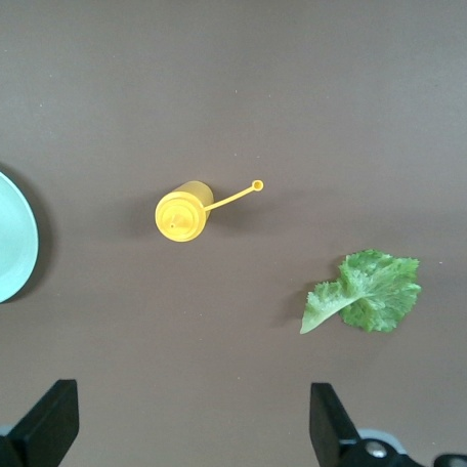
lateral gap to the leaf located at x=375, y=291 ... 21cm to the right.
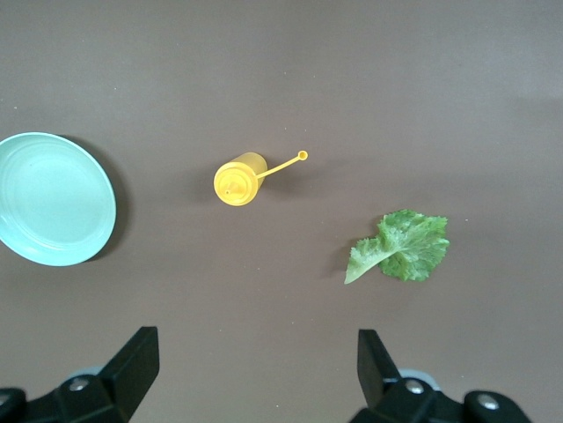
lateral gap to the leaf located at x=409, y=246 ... 20cm to the right.
